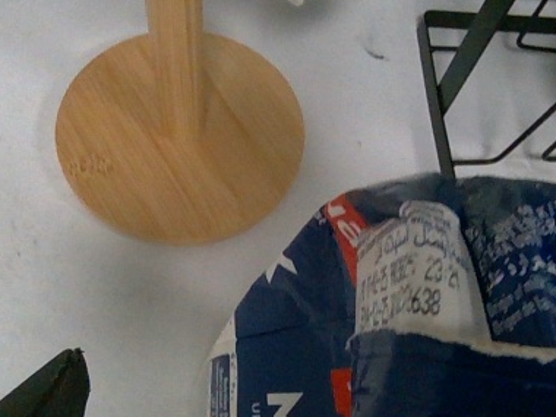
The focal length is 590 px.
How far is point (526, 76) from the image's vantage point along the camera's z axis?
350 millimetres

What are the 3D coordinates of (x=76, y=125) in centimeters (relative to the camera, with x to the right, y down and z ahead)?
(-10.1, -4.2, 29.1)

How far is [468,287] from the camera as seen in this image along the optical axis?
0.07 m

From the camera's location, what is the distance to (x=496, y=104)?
1.113ft

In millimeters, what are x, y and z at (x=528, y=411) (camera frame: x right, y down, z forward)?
(26, 21, 61)

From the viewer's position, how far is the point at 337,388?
0.13 metres

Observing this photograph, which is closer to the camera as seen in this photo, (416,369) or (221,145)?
(416,369)

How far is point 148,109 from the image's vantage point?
299mm

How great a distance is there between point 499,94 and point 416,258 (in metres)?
0.30

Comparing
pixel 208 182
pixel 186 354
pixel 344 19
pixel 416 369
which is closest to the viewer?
pixel 416 369

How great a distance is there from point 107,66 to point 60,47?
40mm

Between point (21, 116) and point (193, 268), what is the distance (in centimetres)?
12.5

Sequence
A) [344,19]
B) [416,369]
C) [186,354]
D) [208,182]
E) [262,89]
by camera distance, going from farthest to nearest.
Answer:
[344,19] → [262,89] → [208,182] → [186,354] → [416,369]

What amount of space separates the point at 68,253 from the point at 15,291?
0.03 metres

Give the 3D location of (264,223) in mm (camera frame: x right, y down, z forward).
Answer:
(-7, 7, 293)

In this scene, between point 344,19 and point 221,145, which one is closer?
point 221,145

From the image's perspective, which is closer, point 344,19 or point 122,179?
point 122,179

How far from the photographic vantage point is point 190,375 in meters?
0.26

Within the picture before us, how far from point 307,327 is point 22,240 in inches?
7.50

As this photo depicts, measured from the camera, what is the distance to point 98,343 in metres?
0.26

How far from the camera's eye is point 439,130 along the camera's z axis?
321 mm

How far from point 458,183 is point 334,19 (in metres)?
0.29

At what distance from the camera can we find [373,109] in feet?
1.09
